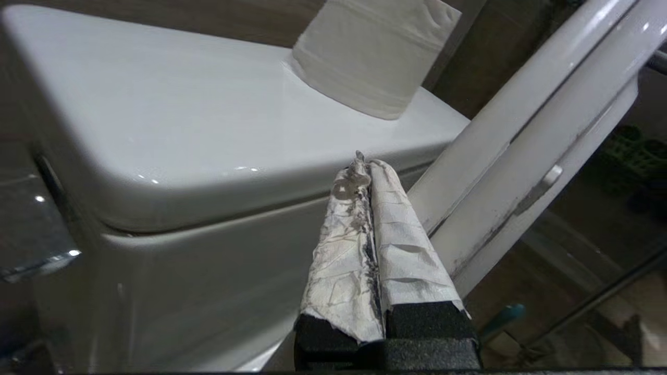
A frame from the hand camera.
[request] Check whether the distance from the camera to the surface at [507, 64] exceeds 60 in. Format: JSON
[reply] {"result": false}
